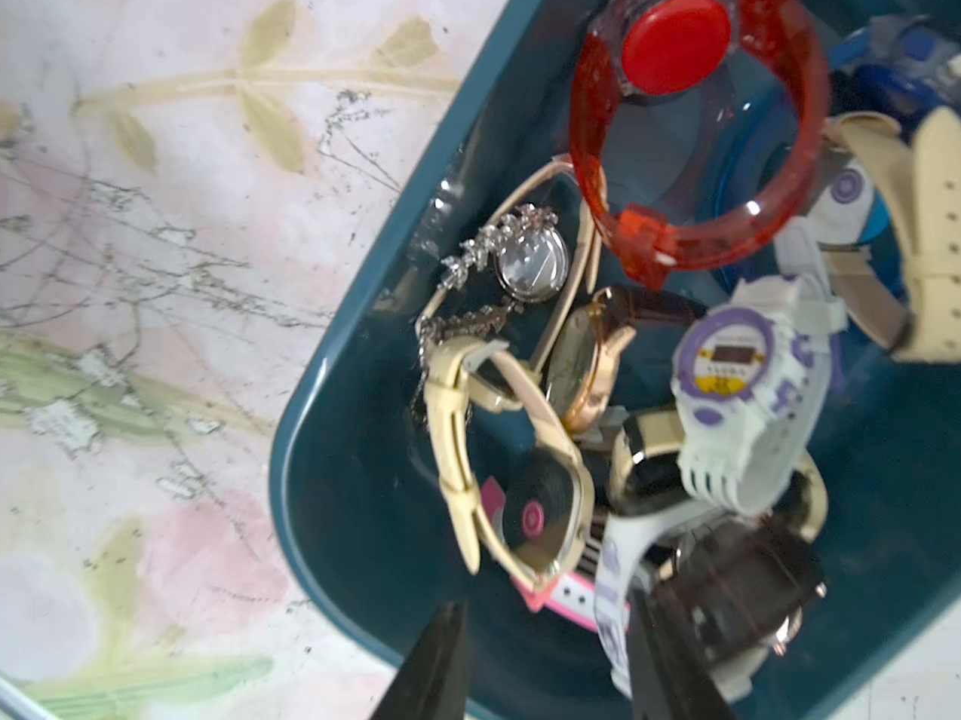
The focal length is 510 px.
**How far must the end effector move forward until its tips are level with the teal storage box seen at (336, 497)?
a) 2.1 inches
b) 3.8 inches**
a

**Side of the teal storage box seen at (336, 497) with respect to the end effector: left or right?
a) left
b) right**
a

